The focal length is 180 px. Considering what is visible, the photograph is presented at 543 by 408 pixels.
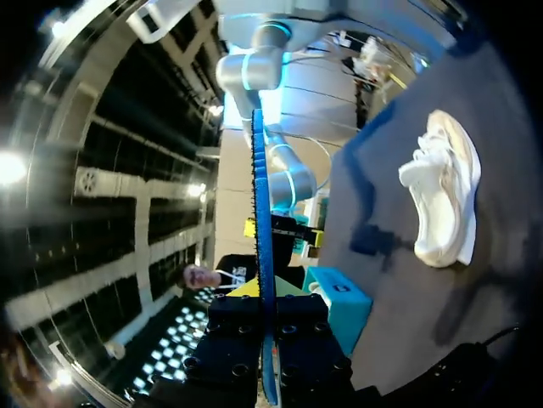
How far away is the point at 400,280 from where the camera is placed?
0.327 metres

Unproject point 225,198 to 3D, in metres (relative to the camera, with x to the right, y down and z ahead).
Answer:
(-0.617, -0.133, 2.426)

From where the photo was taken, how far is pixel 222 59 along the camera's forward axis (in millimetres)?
369

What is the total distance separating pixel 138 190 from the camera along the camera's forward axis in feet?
12.104

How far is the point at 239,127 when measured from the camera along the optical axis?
2076 mm

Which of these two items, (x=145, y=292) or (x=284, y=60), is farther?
(x=145, y=292)

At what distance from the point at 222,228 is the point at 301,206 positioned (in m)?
1.168

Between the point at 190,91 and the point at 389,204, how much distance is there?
6.346m

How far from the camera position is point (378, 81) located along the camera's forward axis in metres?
1.485

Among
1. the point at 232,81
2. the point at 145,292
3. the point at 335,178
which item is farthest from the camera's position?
the point at 145,292

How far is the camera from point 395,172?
1.383 feet

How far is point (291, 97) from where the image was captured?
212.4 cm

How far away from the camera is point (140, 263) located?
12.788ft

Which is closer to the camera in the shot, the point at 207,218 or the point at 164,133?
the point at 164,133

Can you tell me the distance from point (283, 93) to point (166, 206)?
4.601 meters

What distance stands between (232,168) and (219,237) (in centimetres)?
103.7

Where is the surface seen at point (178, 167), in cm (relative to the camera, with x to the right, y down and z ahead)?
(-286.3, -128.5, 501.0)
